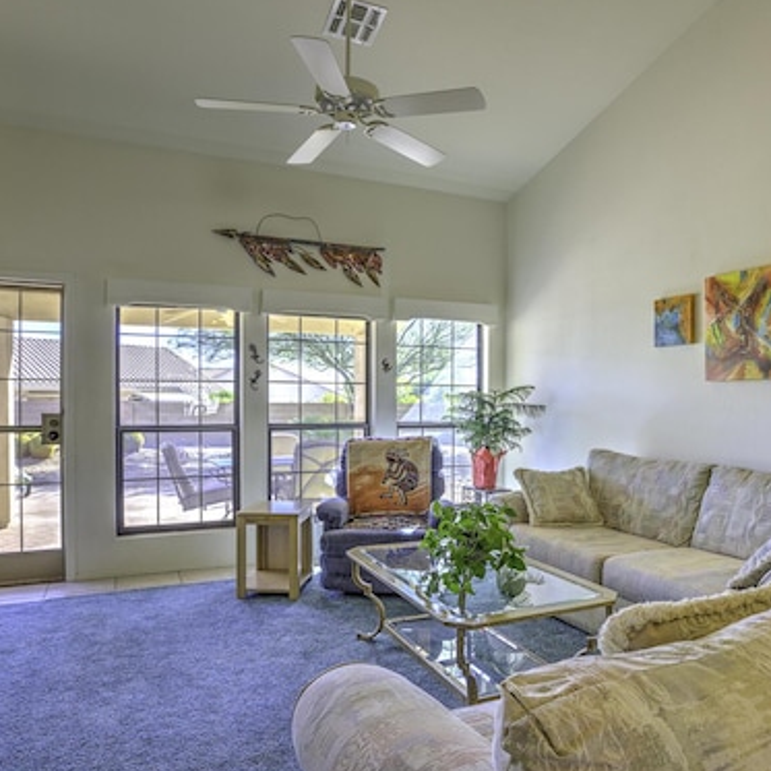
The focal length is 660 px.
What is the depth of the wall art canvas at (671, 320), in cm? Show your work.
Edges: (674, 295), (673, 347)
True span ≈ 32.8 cm
Apparent span = √((674 − 673)² + (347 − 295)²) = 52 px
Distance = focal length × true span ÷ apparent span = 660 × 32.8 ÷ 52 = 416.3 cm
